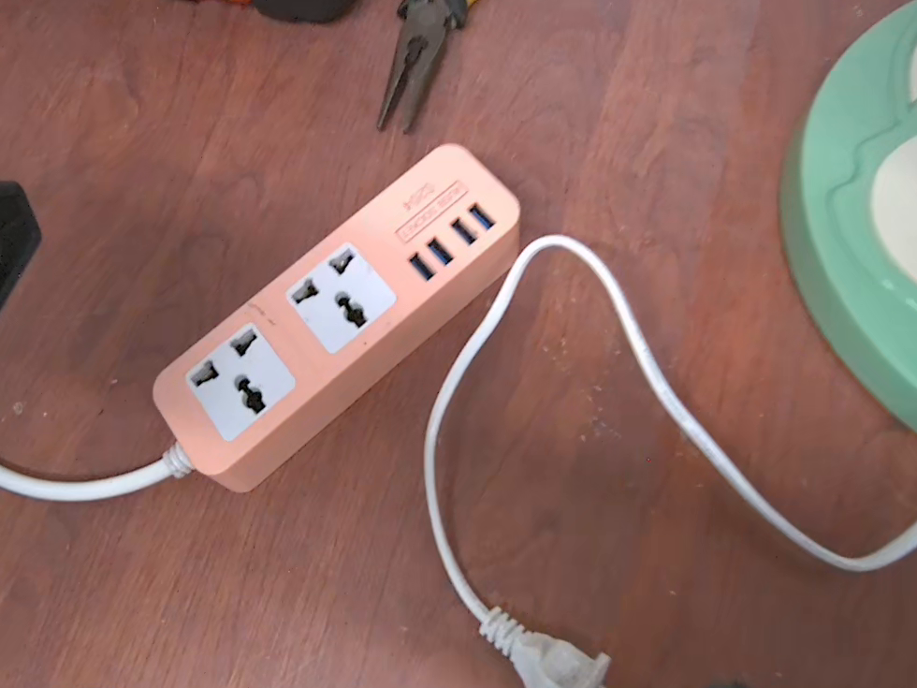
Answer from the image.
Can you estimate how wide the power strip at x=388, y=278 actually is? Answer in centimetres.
5.7
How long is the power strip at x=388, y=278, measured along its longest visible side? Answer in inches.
6.4
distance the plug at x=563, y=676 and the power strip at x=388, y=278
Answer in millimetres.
150
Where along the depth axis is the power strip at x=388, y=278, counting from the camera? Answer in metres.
0.255
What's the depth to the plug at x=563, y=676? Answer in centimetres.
21.0
